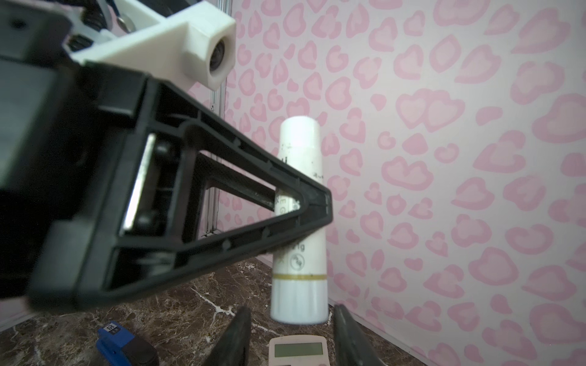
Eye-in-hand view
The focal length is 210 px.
Find the left/right offset of the pink-keyed calculator at (x=298, y=350) relative to the tips of the gripper.
1.6cm to the right
Estimate the left/right move needed to align the gripper with the blue stapler at (x=122, y=345).
Options: 28.2cm to the left | 28.2cm to the right
28.2cm to the left
Quick one: depth of the pink-keyed calculator at (x=298, y=350)?
Options: 19.2cm | 40.0cm
40.0cm
how far is the blue stapler at (x=122, y=345) off the gripper line vertically in the hand cam
Options: 29.5cm up | 29.5cm down
29.5cm down
